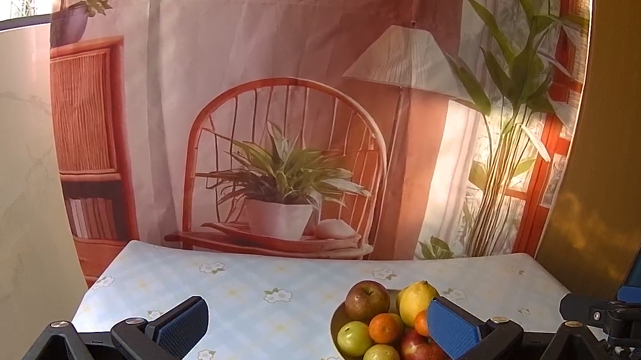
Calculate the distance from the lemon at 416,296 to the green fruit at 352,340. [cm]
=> Best guess: 9.6 cm.
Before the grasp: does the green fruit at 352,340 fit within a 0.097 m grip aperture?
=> Yep
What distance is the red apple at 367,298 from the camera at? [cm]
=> The red apple at 367,298 sits about 45.4 cm away.
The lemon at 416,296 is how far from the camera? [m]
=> 0.412 m from the camera.
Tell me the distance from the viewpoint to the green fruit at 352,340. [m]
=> It's about 0.403 m away.
